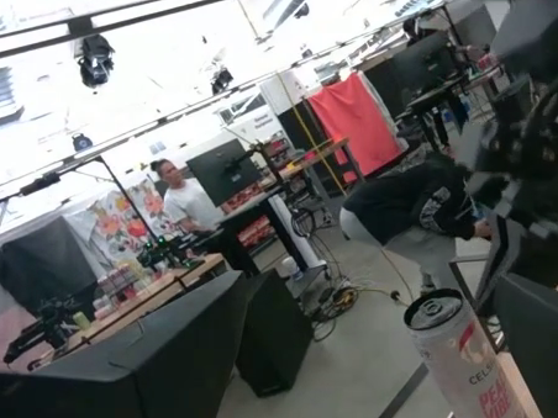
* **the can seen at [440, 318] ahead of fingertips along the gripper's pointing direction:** 18.4 centimeters
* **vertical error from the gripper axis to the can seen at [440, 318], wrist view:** 13.3 centimeters down
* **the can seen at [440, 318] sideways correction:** 7.5 centimeters right
